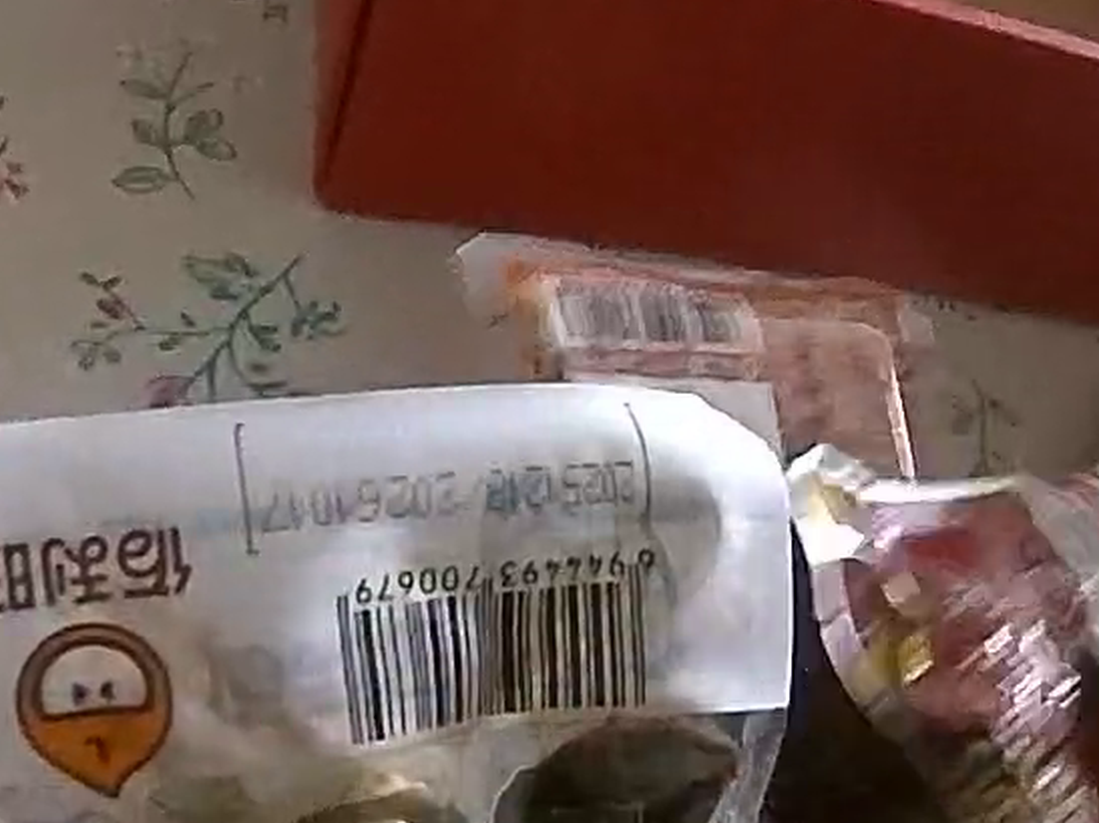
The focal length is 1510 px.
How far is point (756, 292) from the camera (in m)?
0.22
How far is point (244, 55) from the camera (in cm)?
29.2
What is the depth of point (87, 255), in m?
0.25
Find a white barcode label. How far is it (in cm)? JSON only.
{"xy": [541, 635], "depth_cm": 12.9}
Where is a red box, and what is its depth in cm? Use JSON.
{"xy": [664, 83], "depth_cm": 24.5}
